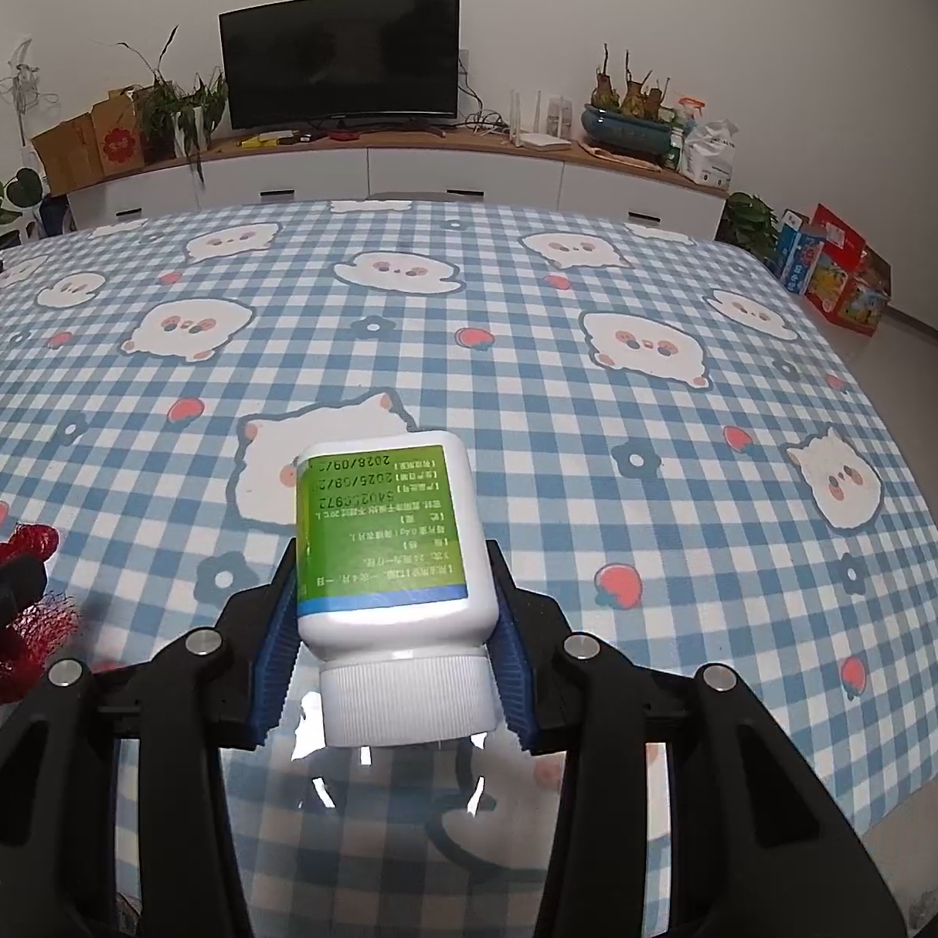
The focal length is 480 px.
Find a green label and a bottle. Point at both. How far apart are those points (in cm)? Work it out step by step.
Green label: pixel (375, 518), depth ≈ 9.5 cm
Bottle: pixel (396, 597), depth ≈ 8.5 cm
Difference in the image plane ≈ 1.4 cm
Depth difference = 9.5 − 8.5 = 1.0 cm
Straight-line distance = √(difference in the image plane² + depth difference²) = √(1.4² + 1.0²) = 1.7 cm
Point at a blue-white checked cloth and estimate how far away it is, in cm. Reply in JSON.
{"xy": [680, 465], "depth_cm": 23.5}
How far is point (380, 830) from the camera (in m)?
0.12
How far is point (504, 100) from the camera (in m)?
1.21
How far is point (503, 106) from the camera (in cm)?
122.8
